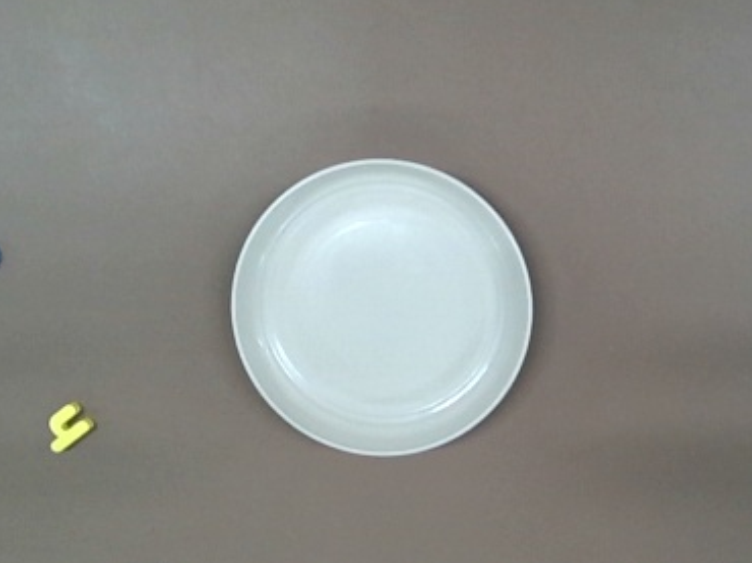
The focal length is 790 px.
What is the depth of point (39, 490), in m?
0.572
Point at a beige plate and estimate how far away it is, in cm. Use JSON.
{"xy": [383, 307], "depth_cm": 53.9}
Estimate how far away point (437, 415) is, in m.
0.543
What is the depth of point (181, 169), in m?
0.532
